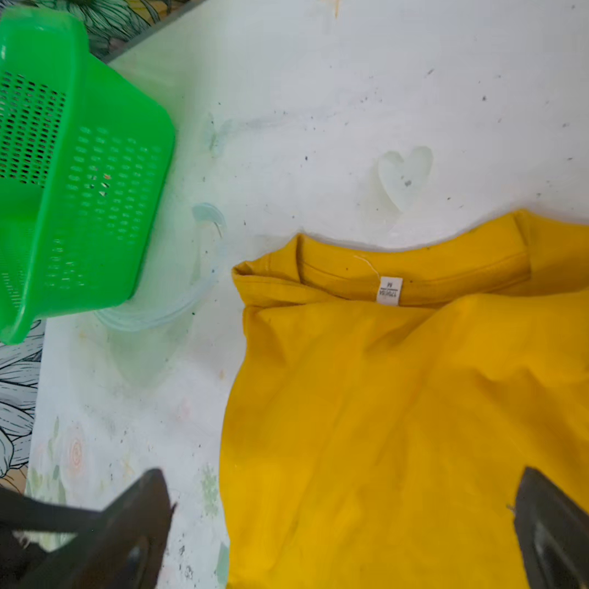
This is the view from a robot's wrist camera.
Question: Robot, how far forward along the tool axis is the yellow t-shirt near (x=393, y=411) from your fingertips? Report lengths in cm.
Answer: 6.2

Question: Need to know: does aligning with the yellow t-shirt require a leftward move of the jaws?
Answer: No

